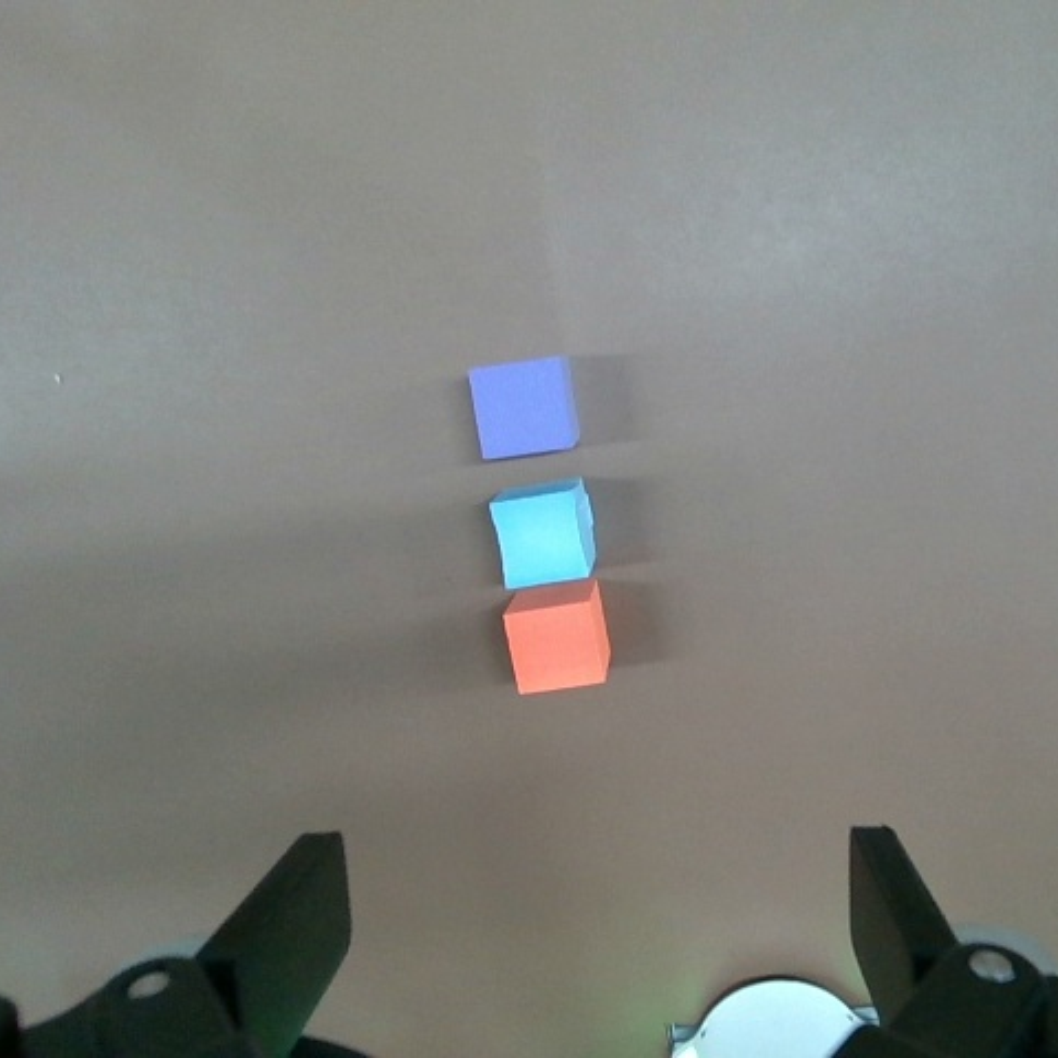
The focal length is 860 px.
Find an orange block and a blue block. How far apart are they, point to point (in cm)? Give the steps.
Orange block: at (558, 649), depth ≈ 59.2 cm
Blue block: at (541, 519), depth ≈ 58.5 cm
Offset across the image ≈ 9.1 cm
Depth offset = 59.2 - 58.5 = 0.7 cm
Straight-line distance = √(offset across the image² + depth offset²) = √(9.1² + 0.7²) = 9.1 cm
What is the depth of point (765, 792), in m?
0.679
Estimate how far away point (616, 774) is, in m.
0.679
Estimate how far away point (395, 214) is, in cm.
58.5
